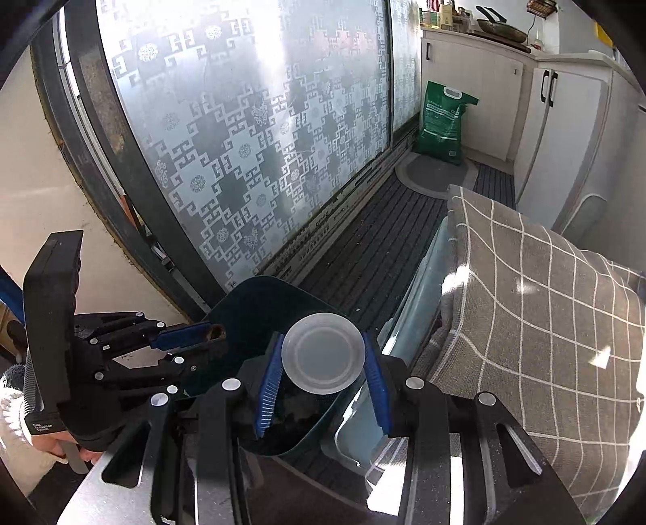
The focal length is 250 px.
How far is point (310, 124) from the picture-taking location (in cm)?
50.5

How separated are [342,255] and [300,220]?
0.642ft

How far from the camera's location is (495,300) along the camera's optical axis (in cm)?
12.8

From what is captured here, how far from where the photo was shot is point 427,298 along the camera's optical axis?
0.17 meters

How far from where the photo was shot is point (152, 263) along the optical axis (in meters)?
0.30

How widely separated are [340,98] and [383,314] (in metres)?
0.59

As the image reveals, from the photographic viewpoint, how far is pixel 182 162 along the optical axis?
0.991ft

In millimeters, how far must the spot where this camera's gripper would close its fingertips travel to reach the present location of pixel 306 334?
15

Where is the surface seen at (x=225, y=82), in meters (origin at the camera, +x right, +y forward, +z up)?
(-0.155, 0.286, 0.302)

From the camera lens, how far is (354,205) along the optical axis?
83.8 centimetres

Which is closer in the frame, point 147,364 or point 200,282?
point 147,364

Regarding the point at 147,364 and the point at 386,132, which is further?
the point at 386,132

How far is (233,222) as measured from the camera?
17.75 inches

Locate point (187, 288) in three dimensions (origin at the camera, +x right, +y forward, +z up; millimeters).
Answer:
(-260, 427, -32)

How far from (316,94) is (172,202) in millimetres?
400

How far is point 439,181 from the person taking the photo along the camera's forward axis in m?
0.97

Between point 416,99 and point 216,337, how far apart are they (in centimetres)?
150.6

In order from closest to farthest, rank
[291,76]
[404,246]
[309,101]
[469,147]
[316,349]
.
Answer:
1. [316,349]
2. [291,76]
3. [309,101]
4. [404,246]
5. [469,147]

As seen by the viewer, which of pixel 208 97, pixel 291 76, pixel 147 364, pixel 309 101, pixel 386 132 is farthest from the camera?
pixel 386 132

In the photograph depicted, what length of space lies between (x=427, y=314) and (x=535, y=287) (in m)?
0.10

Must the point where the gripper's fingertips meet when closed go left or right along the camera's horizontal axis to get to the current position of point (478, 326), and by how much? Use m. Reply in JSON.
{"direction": "right", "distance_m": 0.083}

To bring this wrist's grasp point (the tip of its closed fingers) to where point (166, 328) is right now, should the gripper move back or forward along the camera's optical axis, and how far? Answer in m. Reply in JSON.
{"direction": "forward", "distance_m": 0.041}

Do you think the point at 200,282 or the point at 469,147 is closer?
the point at 200,282

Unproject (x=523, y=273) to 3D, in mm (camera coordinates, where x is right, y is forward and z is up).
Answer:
(156, 147, -1)

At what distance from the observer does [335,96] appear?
1.716 ft

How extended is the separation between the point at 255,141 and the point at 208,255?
23.0 centimetres

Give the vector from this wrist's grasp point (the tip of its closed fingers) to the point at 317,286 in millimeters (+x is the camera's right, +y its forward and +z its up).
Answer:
(-16, 581, -3)
